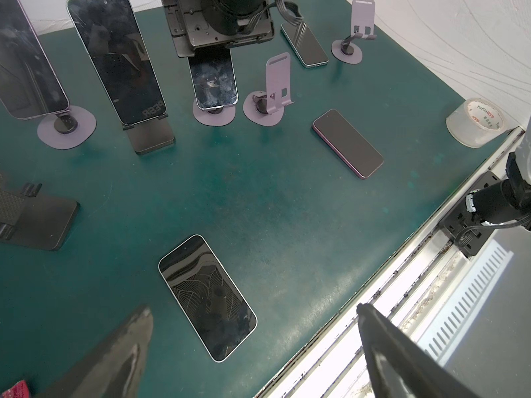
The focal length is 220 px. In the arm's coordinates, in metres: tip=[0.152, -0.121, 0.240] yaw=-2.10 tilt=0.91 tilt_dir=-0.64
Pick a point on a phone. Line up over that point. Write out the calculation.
Phone: at (212, 303)
Where the gripper would land: (228, 309)
Offset right in the picture: about -0.022 m
Offset up in the picture: about 0.008 m
Picture right, in the arm's axes = (cos(yaw), sin(yaw)) = (cos(-2.10), sin(-2.10)) = (-0.505, -0.863)
Picture up, in the arm's axes = (-sin(yaw), cos(yaw)) = (0.863, -0.505)
Move = offset right * picture right + offset up * picture up = -0.022 * (-0.505, -0.863) + 0.008 * (0.863, -0.505) = (0.018, 0.015) m
Goal = tip + move = (0.152, -0.121) + (0.018, 0.015) = (0.170, -0.106) m
Distance to move = sqrt(0.018^2 + 0.015^2) = 0.023 m
Lined up before moving (within 0.02 m)? 0.023 >= 0.02, so no
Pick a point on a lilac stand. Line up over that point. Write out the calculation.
Lilac stand: at (206, 118)
Where the gripper would land: (228, 309)
Offset right in the picture: about -0.054 m
Offset up in the picture: about 0.309 m
Picture right, in the arm's axes = (cos(yaw), sin(yaw)) = (cos(-2.10), sin(-2.10)) = (-0.505, -0.863)
Picture up, in the arm's axes = (-sin(yaw), cos(yaw)) = (0.863, -0.505)
Move = offset right * picture right + offset up * picture up = -0.054 * (-0.505, -0.863) + 0.309 * (0.863, -0.505) = (0.294, -0.109) m
Goal = tip + move = (0.152, -0.121) + (0.294, -0.109) = (0.446, -0.230) m
Distance to move = sqrt(0.294^2 + (-0.109)^2) = 0.314 m
Lined up before moving (within 0.02 m)? 0.314 >= 0.02, so no
